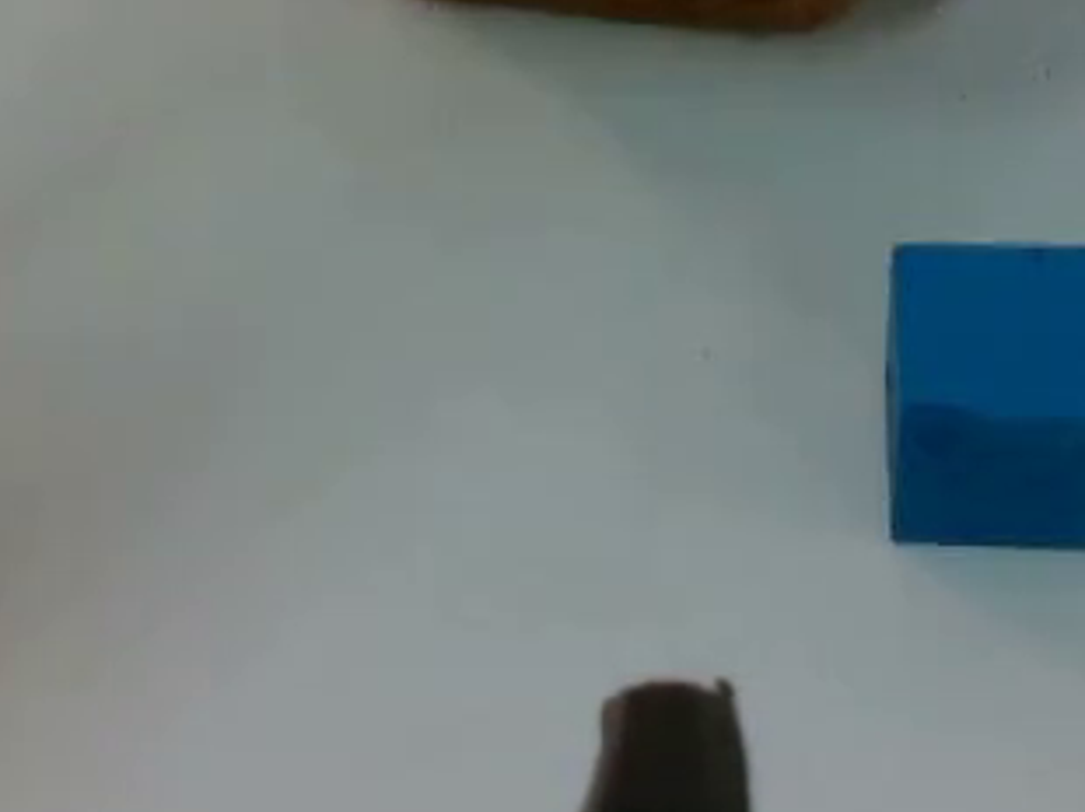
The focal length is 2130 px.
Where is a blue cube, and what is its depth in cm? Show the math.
Pixel: (1009, 341)
Edges: (1011, 246), (1011, 544)
Size in the image = 544 - 246 = 298 px
Real size ≈ 6.6 cm
Distance = focal length * real size / size in the image = 2130 * 6.6 / 298 = 47.2 cm
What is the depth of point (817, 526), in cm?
48.4
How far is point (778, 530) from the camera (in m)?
0.485
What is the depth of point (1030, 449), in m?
0.449
